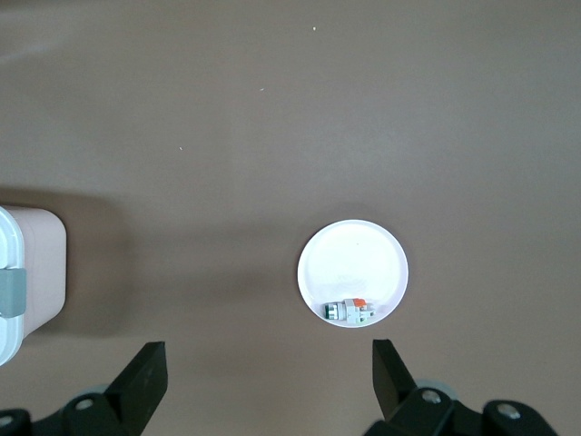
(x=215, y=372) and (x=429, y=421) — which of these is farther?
(x=215, y=372)

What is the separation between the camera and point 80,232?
608 millimetres

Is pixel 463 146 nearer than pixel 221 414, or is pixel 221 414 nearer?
pixel 463 146

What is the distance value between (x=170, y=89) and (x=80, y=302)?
0.404 m

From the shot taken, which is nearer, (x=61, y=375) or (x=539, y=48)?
(x=539, y=48)

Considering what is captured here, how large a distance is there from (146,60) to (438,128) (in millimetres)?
495

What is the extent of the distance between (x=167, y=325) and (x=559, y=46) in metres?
0.802

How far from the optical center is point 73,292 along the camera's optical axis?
61.8 cm

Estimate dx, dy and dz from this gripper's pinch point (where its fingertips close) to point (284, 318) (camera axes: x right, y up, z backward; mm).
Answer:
(-3, -113, -450)

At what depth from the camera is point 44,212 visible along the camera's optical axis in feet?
1.891

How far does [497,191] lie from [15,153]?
82.2 centimetres

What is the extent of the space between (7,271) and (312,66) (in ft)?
1.730

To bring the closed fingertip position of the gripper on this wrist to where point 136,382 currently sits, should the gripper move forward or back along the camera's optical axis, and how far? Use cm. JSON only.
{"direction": "back", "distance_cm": 4.3}

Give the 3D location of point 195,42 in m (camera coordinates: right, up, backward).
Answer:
(-0.159, 0.291, -0.572)

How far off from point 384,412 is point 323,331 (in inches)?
19.74

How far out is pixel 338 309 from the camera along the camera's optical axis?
22.95 inches

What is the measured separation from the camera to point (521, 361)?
610 mm

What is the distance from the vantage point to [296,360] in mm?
621

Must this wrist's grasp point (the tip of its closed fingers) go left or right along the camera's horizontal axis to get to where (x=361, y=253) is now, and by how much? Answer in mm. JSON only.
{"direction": "right", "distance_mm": 128}

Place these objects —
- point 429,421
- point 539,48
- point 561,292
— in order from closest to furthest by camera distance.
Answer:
point 429,421, point 539,48, point 561,292

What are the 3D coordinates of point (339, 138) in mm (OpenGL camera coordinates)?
(77, 134, -583)

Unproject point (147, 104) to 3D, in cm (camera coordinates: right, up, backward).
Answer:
(-24.3, 19.1, -58.4)

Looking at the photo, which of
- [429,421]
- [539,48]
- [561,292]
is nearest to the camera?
[429,421]

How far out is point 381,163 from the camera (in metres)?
0.585

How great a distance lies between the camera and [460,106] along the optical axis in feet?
1.878

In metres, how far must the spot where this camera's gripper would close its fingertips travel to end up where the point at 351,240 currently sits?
0.445

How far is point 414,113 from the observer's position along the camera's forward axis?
57.5cm
